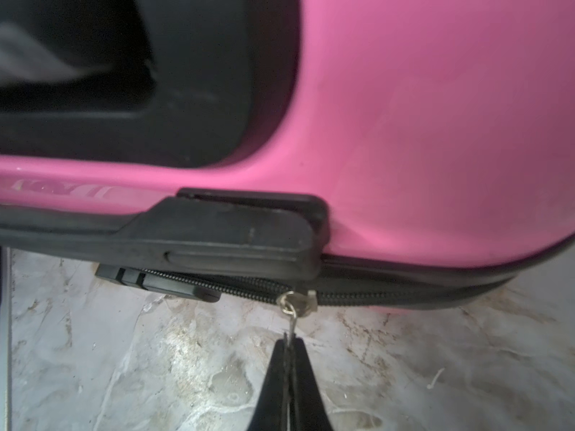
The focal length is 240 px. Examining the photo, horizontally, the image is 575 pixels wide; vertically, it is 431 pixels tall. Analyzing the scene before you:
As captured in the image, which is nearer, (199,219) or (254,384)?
(199,219)

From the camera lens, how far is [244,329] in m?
0.21

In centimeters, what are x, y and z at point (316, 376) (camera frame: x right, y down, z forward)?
(2.2, 11.5, 18.5)

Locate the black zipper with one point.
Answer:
[396, 296]

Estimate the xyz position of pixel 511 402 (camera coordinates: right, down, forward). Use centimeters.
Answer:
(14.8, 11.5, 15.9)

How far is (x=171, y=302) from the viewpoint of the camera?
0.23 m

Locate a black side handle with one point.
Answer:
(229,231)

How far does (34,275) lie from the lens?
28.2 centimetres

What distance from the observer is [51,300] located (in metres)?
0.26

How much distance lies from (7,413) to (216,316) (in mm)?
201

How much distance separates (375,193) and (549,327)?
213 mm

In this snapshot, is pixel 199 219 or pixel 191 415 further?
pixel 191 415

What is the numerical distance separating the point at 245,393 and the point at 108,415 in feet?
0.39

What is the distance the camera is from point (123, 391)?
0.679 ft

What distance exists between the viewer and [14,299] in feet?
0.89

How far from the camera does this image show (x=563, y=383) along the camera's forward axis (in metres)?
0.16

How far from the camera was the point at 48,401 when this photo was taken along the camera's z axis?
21.5 cm

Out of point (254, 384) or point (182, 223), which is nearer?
point (182, 223)

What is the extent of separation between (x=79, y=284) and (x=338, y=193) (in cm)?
32.0
